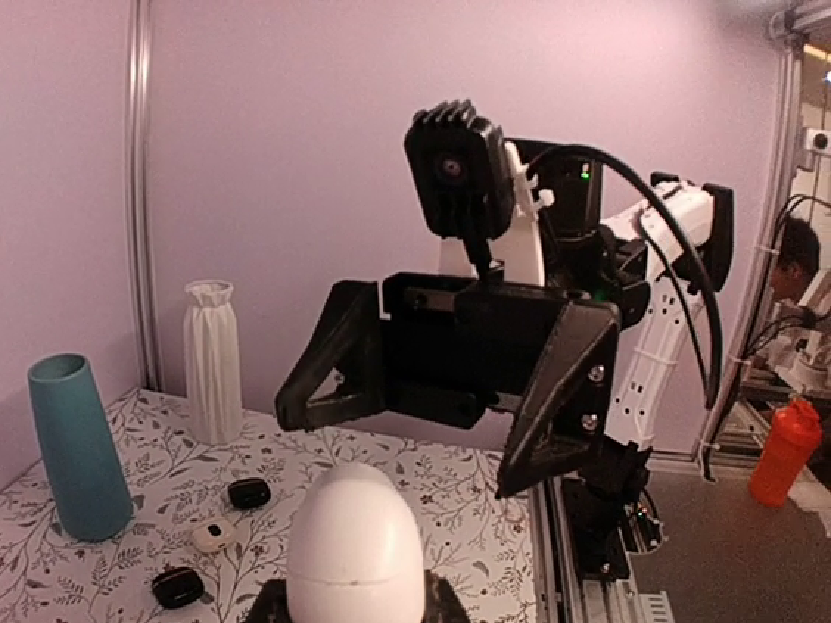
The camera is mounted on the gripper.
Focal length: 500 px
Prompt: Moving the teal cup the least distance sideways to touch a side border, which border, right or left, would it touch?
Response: left

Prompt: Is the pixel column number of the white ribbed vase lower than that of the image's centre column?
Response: yes

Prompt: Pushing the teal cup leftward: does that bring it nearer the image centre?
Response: no

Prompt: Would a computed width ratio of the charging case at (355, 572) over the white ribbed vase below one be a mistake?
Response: no

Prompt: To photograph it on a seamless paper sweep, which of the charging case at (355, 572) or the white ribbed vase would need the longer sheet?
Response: the white ribbed vase

